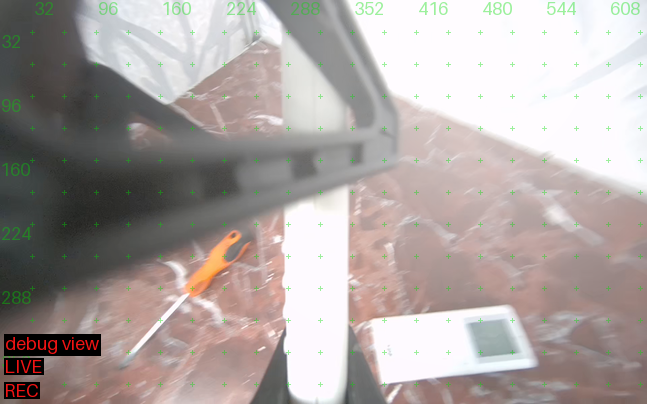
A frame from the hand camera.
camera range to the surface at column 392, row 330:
24.7 cm
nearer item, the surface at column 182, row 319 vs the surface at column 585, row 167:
the surface at column 182, row 319
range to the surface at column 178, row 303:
28.4 cm
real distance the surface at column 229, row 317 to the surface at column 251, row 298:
3.2 cm
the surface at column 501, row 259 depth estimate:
29.7 cm
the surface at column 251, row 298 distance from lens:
28.5 cm
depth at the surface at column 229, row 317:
27.5 cm
